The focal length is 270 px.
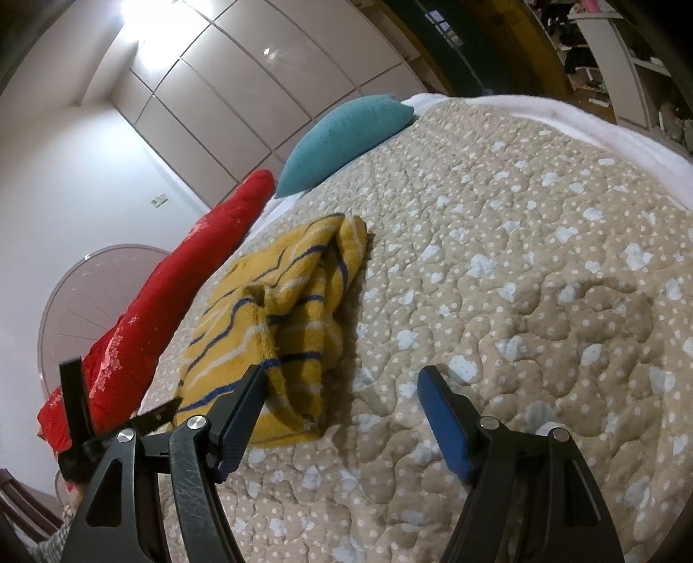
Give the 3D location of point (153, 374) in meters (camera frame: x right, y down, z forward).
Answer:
(-0.513, 0.209, 0.570)

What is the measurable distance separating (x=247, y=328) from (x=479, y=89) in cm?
301.0

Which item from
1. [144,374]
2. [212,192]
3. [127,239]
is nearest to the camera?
[144,374]

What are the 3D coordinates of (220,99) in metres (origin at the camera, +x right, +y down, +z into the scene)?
(-0.985, -1.610, 1.543)

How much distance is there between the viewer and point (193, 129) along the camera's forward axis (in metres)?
1.703

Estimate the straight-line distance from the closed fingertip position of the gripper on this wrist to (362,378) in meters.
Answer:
0.025

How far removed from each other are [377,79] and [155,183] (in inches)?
79.50

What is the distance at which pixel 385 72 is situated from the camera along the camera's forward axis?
140.0 centimetres

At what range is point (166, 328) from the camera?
2.060ft

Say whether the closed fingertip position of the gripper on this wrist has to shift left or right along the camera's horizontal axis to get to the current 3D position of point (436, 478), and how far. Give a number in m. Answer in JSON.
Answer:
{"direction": "right", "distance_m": 0.037}

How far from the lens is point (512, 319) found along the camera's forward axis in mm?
107

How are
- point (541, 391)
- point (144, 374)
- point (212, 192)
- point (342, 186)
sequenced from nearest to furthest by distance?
point (541, 391) < point (342, 186) < point (144, 374) < point (212, 192)

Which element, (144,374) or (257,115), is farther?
(257,115)

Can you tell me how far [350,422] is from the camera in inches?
5.22

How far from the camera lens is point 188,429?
0.066m

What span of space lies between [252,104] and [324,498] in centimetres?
230.9

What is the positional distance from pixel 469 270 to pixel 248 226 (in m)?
0.958

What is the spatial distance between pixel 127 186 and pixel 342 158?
203.7cm

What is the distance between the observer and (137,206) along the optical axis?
1545mm

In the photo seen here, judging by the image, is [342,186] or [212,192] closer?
[342,186]

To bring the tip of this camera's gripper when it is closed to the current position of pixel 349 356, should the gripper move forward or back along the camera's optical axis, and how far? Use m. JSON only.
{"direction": "forward", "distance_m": 0.039}

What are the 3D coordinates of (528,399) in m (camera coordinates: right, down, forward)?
(0.073, 0.040, 0.080)

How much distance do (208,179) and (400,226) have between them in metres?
2.442

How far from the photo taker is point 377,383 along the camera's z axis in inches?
5.50

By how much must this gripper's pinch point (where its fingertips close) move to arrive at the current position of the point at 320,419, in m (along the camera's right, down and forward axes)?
(-0.014, 0.036, 0.018)

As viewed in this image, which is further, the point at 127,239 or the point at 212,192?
the point at 212,192

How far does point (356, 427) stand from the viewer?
0.420ft
